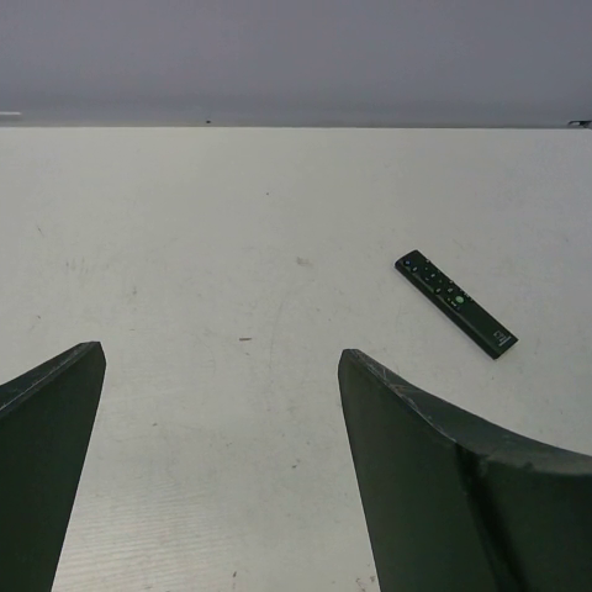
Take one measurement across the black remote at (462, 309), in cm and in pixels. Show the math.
Actual span ≈ 14.7 cm
Edges: (405, 256), (506, 350)
Apparent span = √((506 − 405)² + (350 − 256)²) = 138 px
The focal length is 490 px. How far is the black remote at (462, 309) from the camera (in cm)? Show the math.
Distance = focal length × actual span ÷ apparent span = 490 × 14.7 ÷ 138 = 52.2 cm
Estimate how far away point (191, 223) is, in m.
0.567
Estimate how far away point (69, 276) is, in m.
0.499
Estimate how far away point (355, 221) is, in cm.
60.7
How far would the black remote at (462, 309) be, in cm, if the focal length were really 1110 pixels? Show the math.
Distance = focal length × actual span ÷ apparent span = 1110 × 14.7 ÷ 138 = 118.2 cm
